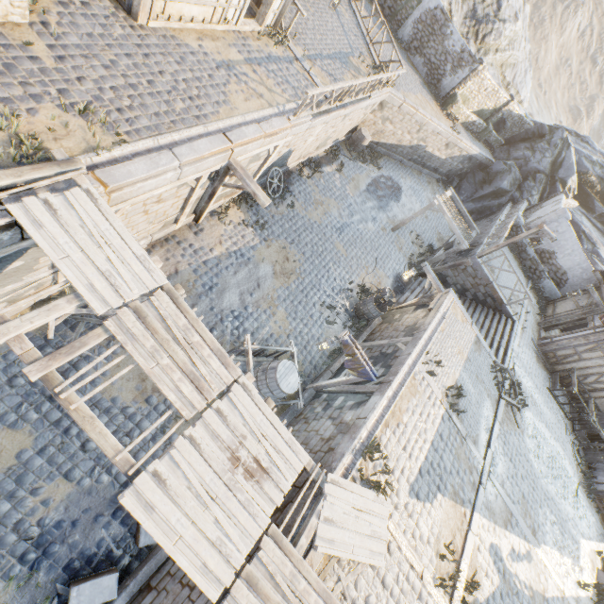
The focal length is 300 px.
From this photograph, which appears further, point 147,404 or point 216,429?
point 147,404

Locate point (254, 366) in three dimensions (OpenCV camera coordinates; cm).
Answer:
(-139, 188, 879)

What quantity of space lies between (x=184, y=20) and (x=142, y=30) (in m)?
1.44

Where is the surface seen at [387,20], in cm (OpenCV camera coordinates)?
(604, -1991, 2134)

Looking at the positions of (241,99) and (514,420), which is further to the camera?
(514,420)

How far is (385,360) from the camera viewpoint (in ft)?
33.2

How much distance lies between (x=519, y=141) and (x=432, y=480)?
31.5 metres

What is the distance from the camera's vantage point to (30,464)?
19.8ft

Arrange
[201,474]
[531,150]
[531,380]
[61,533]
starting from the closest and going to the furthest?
[201,474] → [61,533] → [531,380] → [531,150]

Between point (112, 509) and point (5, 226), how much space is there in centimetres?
597

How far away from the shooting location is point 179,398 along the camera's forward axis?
4.79m

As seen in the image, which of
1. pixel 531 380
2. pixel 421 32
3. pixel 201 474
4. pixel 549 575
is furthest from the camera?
pixel 421 32

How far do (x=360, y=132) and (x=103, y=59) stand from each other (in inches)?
577

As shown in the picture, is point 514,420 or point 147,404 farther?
point 514,420

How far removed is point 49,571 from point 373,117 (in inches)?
871

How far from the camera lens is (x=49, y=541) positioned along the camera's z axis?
582 centimetres

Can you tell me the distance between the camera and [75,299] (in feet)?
14.6

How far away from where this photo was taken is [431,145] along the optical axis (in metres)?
21.8

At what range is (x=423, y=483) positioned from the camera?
7656 millimetres

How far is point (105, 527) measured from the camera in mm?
6348

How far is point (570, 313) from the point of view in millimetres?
17109

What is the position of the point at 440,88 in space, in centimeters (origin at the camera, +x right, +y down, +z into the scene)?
(1008, -1558, 2202)

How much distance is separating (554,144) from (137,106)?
1259 inches
